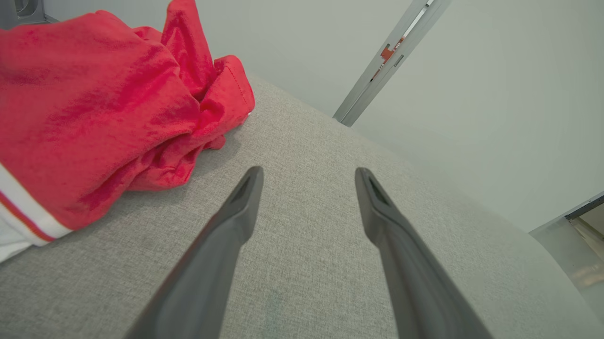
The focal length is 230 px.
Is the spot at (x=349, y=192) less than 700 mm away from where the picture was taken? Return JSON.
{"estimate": true}
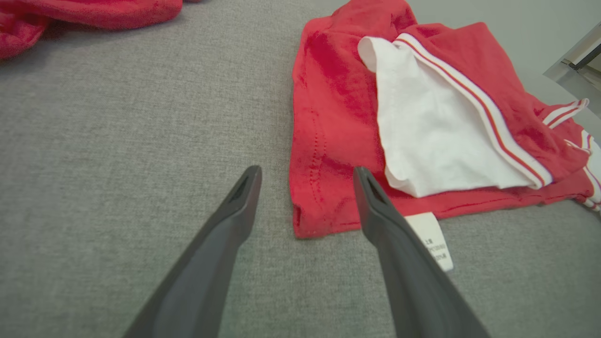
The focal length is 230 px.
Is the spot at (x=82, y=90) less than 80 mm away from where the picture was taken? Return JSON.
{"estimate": false}
